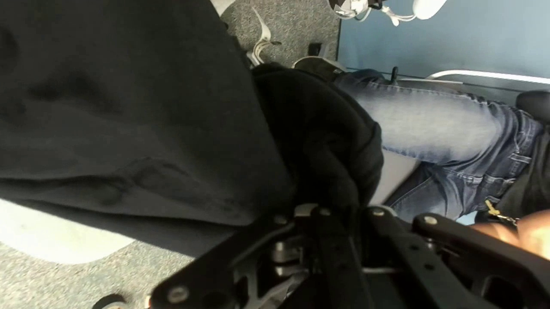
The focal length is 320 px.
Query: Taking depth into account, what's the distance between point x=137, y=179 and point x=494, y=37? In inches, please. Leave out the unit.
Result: 38.1
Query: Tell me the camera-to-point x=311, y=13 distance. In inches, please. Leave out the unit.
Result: 54.6
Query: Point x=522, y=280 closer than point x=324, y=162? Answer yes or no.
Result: yes
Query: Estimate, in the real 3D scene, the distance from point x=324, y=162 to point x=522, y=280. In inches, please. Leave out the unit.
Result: 3.3
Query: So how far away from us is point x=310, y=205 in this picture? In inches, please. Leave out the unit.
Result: 5.4
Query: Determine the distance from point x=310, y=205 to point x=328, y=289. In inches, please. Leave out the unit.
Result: 2.4
